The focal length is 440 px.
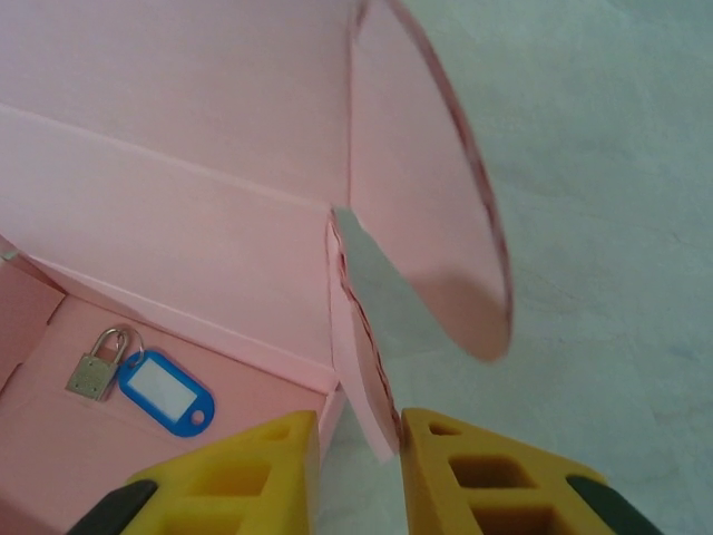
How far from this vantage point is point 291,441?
75 millimetres

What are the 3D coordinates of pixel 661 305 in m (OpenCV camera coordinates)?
(0.153, 0.018, 0.214)

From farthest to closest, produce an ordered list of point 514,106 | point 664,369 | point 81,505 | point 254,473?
point 514,106
point 664,369
point 81,505
point 254,473

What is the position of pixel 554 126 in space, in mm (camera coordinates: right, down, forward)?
(119, -84, 255)

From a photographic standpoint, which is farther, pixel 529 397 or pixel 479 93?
pixel 479 93

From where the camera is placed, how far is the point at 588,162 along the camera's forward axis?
9.67 inches

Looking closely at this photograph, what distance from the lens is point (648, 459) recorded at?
7.42 inches

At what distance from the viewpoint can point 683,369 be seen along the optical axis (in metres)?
0.203

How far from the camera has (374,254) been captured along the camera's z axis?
0.225 metres

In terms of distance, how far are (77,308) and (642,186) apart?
0.301 metres

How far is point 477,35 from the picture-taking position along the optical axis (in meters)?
0.282

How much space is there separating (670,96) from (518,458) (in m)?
0.290

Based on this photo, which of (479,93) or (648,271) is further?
(479,93)

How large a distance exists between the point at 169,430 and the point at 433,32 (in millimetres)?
277

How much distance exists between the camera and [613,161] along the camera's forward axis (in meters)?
0.246

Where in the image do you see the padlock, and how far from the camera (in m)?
[95, 362], 0.197 m

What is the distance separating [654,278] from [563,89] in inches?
4.93

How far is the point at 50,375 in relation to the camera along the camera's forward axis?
7.81 inches
